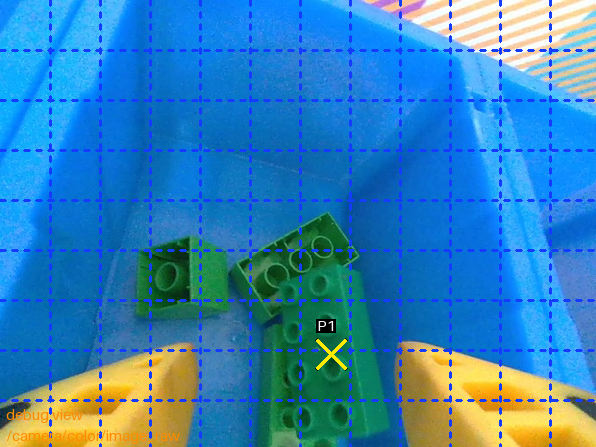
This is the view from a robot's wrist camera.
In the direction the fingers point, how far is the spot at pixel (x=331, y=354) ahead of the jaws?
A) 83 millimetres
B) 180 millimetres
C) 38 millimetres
C
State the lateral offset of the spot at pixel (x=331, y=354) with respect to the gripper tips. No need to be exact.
right 14 millimetres
